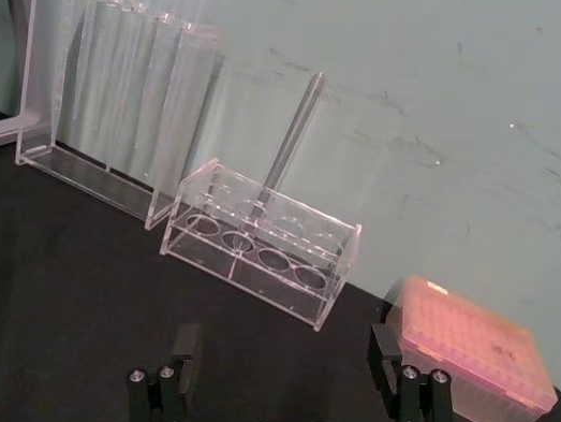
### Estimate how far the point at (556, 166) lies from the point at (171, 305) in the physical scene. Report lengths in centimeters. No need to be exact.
33 cm.

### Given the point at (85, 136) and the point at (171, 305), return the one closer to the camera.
The point at (171, 305).

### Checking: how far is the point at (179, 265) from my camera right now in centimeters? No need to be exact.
36 cm.

